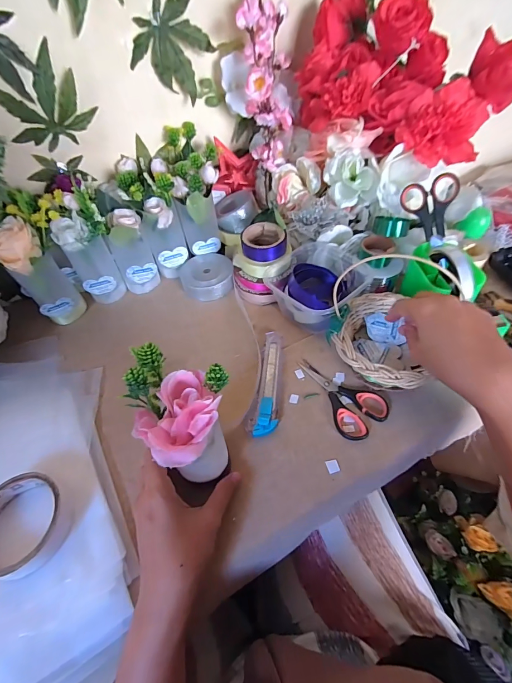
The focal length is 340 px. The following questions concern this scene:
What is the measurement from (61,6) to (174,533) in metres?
0.546

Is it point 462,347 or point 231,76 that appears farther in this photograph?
point 231,76

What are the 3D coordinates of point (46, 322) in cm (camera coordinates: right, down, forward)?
(-32.1, -2.9, 52.0)

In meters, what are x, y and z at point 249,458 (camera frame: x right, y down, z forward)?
(-0.008, 0.126, 0.366)

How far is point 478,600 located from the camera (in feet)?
1.910

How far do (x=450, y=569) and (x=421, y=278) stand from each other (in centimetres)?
52.5

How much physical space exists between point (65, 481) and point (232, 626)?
0.887 ft

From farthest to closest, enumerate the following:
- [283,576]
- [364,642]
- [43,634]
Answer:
[283,576], [364,642], [43,634]

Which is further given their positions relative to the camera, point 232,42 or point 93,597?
point 232,42

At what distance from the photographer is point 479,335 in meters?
0.281

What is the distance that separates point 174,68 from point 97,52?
0.299ft

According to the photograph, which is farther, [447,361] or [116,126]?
[116,126]

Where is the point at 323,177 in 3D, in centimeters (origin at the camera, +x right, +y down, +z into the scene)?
(9.6, -23.2, 48.0)

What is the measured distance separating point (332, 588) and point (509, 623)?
0.389 meters

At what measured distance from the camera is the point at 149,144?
0.506 meters

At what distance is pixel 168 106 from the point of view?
48.4cm

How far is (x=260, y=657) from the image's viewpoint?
329 millimetres

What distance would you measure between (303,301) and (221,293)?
0.469ft

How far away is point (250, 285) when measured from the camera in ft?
1.632

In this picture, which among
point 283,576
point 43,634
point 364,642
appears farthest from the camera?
point 283,576

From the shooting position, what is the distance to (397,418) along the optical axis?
1.225 ft

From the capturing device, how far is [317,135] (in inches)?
19.17

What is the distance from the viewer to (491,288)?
0.485 m
